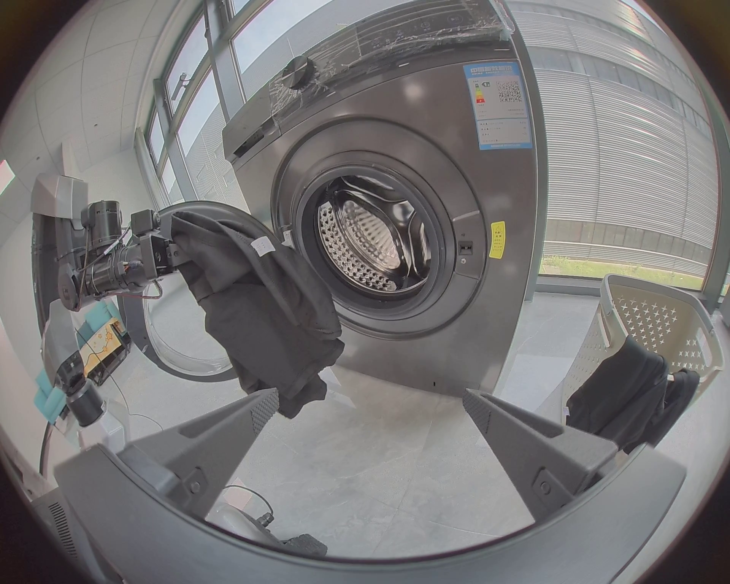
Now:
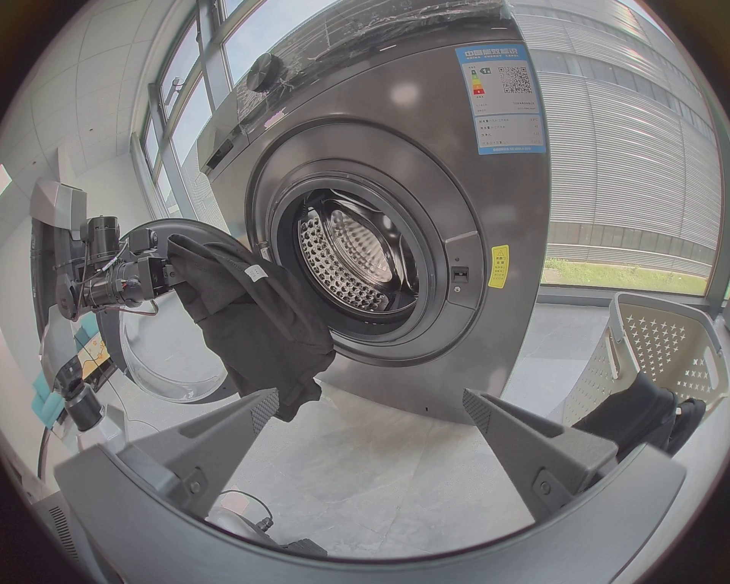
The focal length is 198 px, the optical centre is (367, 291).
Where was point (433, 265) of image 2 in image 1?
[443, 241]
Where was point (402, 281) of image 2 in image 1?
[409, 267]
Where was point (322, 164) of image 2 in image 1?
[348, 155]
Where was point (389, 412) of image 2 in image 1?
[397, 390]
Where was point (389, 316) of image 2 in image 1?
[399, 294]
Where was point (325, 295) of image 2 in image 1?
[340, 275]
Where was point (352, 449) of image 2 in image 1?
[363, 425]
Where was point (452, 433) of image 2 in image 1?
[458, 408]
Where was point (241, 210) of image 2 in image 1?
[267, 195]
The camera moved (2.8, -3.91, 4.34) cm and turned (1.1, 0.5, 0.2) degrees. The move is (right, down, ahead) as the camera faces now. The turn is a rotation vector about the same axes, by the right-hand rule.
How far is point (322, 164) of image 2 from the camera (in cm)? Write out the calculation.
Same point in image 1: (348, 155)
Lens distortion: too large to triangulate
Estimated depth ≈ 23.4 cm
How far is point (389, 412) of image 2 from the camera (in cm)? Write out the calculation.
Same point in image 1: (397, 390)
Lens distortion: too large to triangulate
Estimated depth ≈ 55.2 cm
